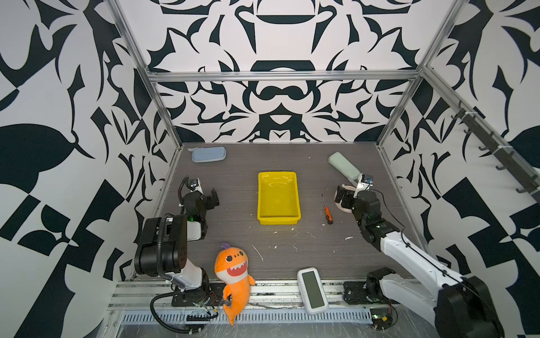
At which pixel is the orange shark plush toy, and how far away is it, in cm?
(231, 265), 73.5 cm
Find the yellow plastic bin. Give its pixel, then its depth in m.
(278, 202), 1.004 m
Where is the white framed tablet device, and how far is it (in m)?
(313, 293), 0.714 m
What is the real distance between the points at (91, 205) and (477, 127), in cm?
122.3
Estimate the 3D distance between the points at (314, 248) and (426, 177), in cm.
57.2
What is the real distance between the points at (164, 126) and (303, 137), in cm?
76.8
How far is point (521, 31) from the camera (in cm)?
57.7
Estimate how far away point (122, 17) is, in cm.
77.5
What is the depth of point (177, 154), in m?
1.25
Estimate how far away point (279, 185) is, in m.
1.06
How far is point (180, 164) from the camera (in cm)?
119.3
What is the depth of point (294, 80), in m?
0.99
